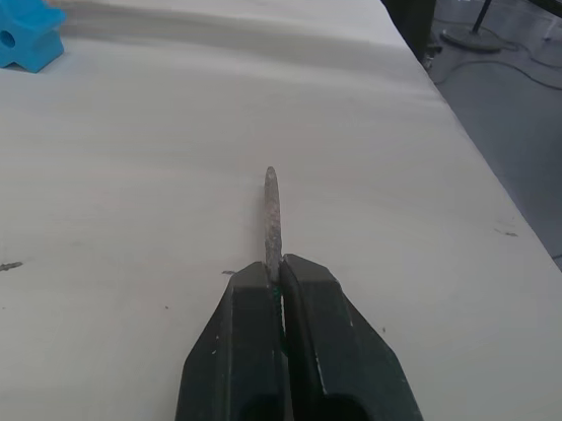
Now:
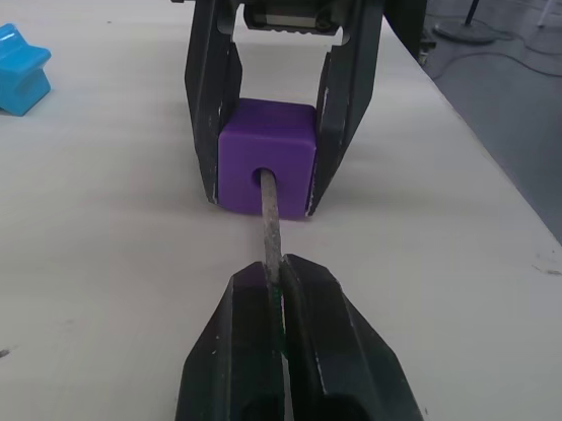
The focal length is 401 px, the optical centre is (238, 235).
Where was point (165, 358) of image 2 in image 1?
[161, 276]
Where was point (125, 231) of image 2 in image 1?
[129, 175]
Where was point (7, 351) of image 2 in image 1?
[21, 263]
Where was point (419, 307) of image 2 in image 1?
[388, 253]
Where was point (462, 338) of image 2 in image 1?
[422, 279]
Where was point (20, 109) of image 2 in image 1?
[35, 66]
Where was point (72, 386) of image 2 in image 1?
[78, 292]
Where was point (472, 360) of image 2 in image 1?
[429, 296]
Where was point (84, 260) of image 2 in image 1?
[92, 196]
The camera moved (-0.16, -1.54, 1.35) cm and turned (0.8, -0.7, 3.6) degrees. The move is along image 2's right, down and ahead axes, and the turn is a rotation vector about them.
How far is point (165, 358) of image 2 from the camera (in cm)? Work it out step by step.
In image 1: (161, 276)
Lens distortion: small
Corrected for the turn = (161, 276) rotated by (-0.8, 0.7, -3.6) degrees = (169, 286)
Disparity in y = 286 − 358 = -72 px
Pixels from centre = 286 − 235 = 51 px
Depth = (focal length × move down − pixels from centre × move ahead) / disparity = (401 × (-1.54) − 51 × 1.35) / (-72) = (-617.54 − 68.85) / (-72) = -686.39 / (-72) = 9.5 cm
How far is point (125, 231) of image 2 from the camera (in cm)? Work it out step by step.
In image 1: (129, 175)
Lens distortion: small
Corrected for the turn = (129, 175) rotated by (-0.8, 0.7, -3.6) degrees = (131, 188)
Disparity in y = 188 − 231 = -43 px
Pixels from centre = 188 − 235 = -47 px
Depth = (focal length × move down − pixels from centre × move ahead) / disparity = (401 × (-1.54) − (-47) × 1.35) / (-43) = (-617.54 − (-63.45)) / (-43) = -554.09 / (-43) = 12.9 cm
